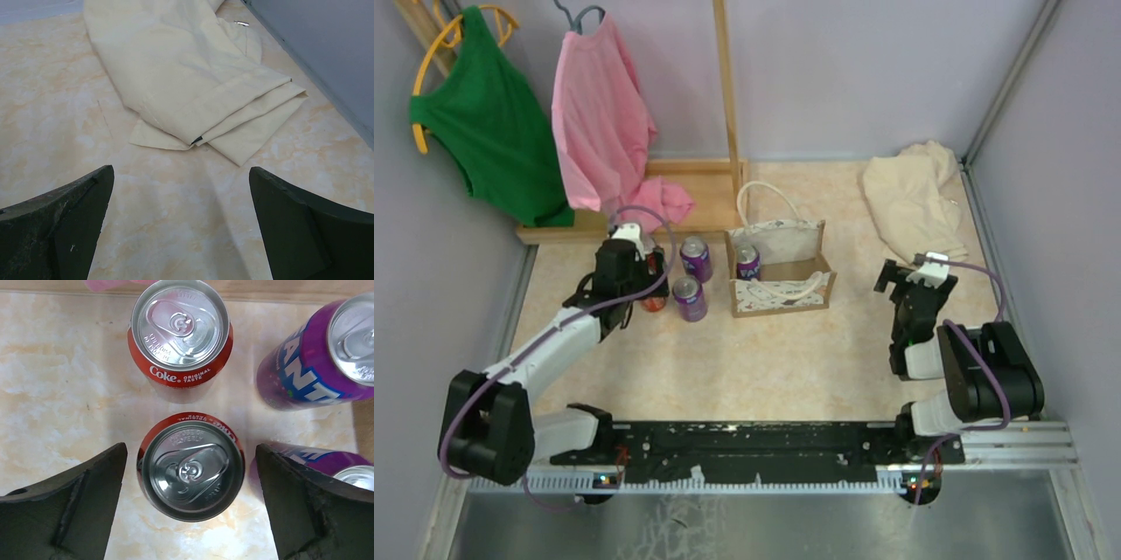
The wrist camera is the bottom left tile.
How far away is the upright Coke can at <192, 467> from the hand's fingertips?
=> The upright Coke can at <192, 467> is located 1.1 in from the end effector's fingertips.
